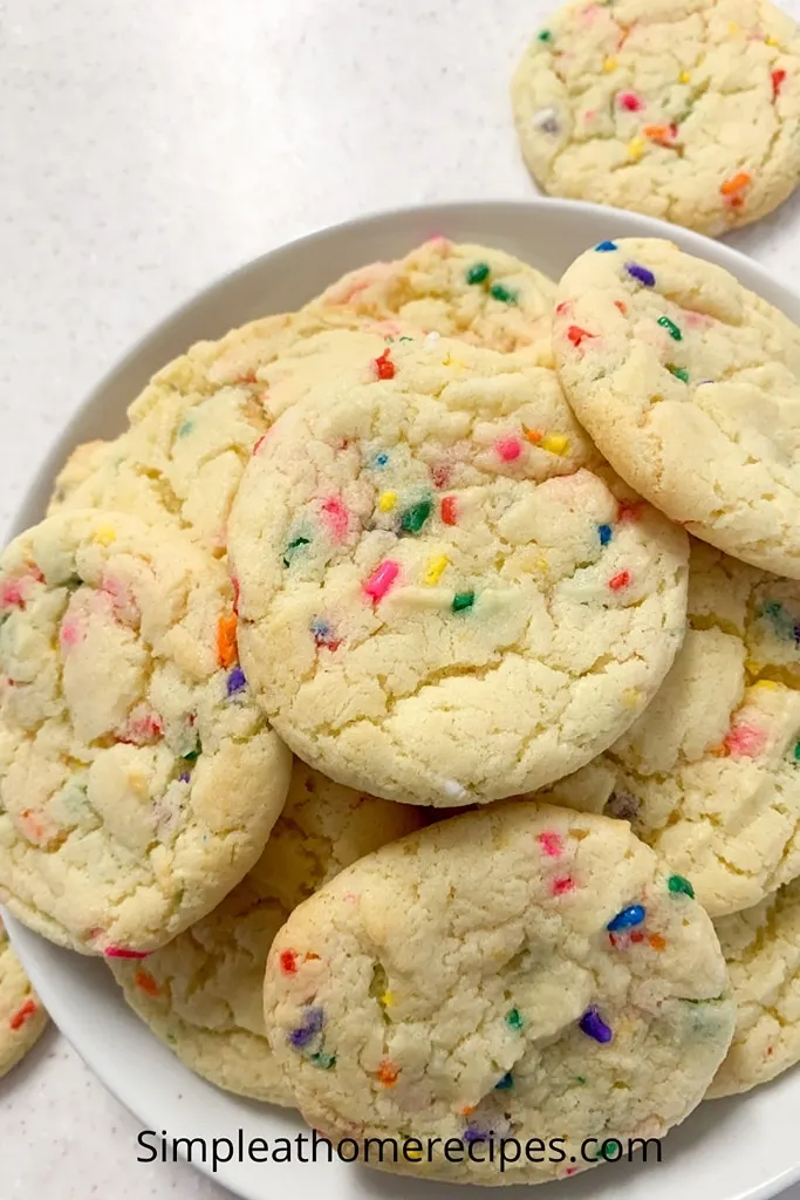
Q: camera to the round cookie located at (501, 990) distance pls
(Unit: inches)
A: Roughly 9.9 inches
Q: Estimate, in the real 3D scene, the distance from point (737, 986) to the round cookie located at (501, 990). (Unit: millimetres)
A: Roughly 40 millimetres
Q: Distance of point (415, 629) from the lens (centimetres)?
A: Roughly 24.9 centimetres
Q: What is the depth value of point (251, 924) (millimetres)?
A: Roughly 271 millimetres
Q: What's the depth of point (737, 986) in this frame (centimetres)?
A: Roughly 26.3 centimetres
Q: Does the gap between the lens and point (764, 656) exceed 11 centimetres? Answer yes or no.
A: Yes
